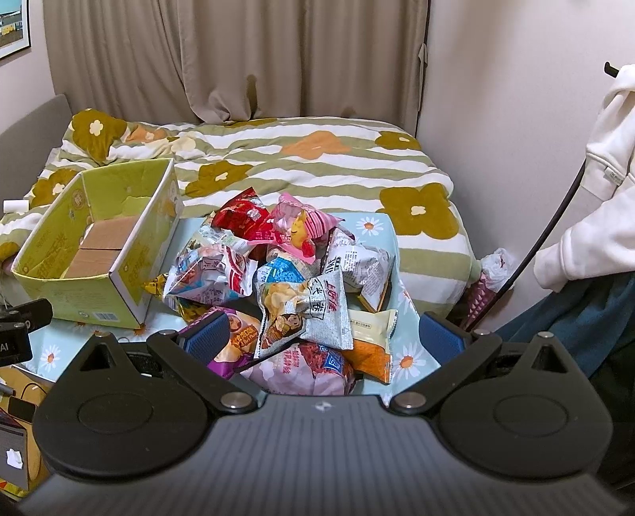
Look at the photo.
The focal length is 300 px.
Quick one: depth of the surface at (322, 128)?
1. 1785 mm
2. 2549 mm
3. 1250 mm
3. 1250 mm

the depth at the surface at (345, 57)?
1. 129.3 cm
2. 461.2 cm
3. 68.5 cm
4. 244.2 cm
1. 129.3 cm

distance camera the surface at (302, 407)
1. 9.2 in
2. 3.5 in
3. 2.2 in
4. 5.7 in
3. 2.2 in

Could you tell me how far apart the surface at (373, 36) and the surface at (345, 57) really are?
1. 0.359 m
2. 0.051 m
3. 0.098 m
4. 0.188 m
4. 0.188 m

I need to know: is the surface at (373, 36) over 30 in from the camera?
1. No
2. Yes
2. Yes

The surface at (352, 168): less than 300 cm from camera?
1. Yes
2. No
1. Yes

